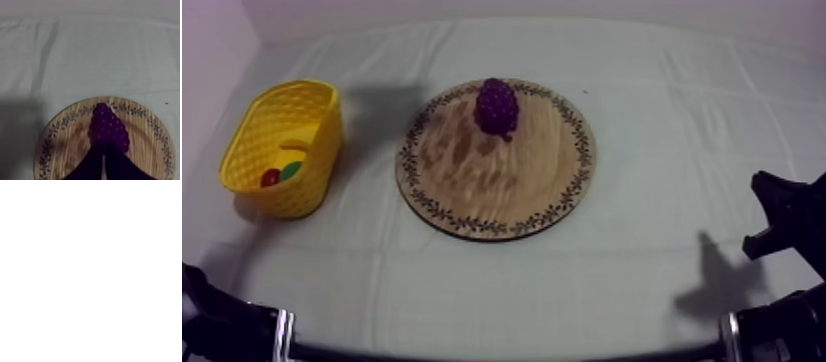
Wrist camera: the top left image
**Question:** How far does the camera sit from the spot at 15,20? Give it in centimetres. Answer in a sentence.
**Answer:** The distance between the lens and the spot at 15,20 is 44.8 centimetres.

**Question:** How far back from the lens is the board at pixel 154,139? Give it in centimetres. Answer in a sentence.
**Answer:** The camera is separated from the board at pixel 154,139 by 40.2 centimetres.

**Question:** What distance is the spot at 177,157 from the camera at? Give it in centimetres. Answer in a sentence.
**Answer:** The camera is separated from the spot at 177,157 by 39.0 centimetres.

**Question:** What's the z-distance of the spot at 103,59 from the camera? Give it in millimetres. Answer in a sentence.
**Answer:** The range from the camera to the spot at 103,59 is 463 millimetres.

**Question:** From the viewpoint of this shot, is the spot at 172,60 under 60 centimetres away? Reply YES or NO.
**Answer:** YES.

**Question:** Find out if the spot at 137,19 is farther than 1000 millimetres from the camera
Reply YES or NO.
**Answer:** NO.

